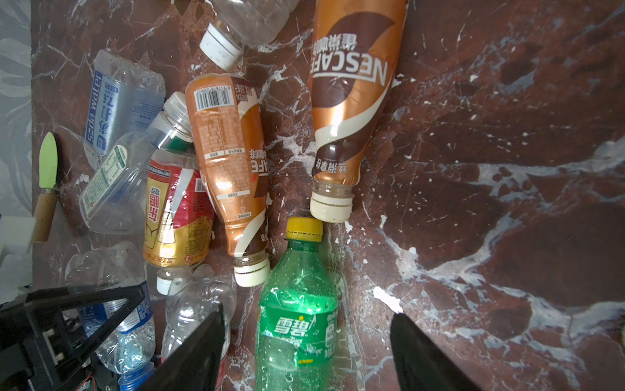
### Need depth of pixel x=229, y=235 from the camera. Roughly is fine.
Depth: 19 centimetres.

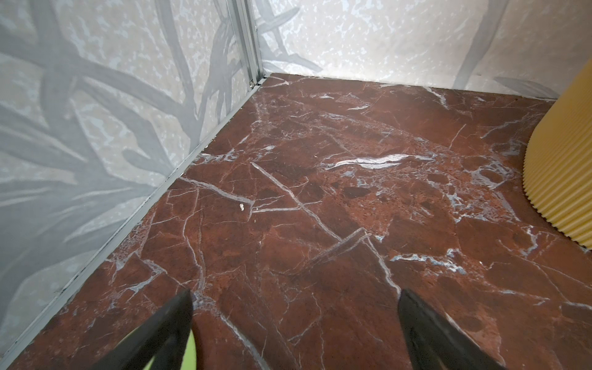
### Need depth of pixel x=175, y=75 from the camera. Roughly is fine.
Depth: 31 centimetres.

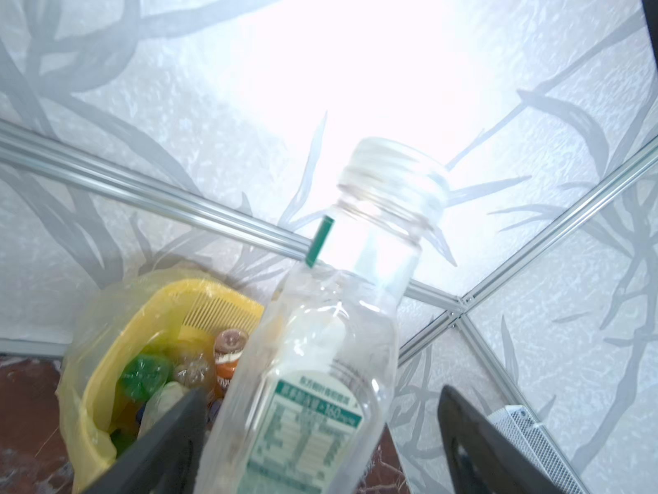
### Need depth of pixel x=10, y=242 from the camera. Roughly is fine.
Depth: 39 centimetres.

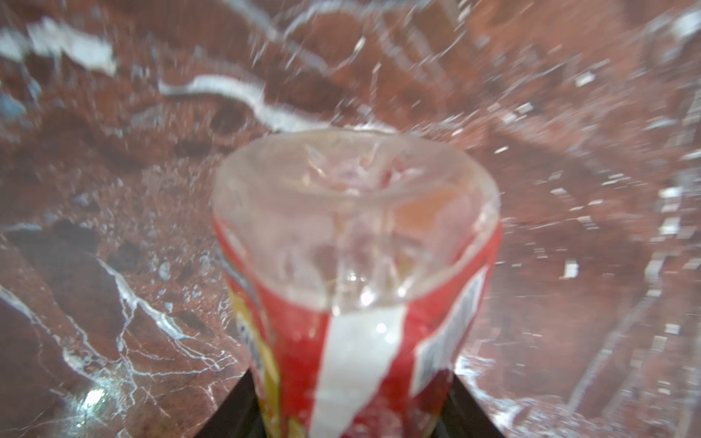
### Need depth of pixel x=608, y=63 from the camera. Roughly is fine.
Depth: 15 centimetres.

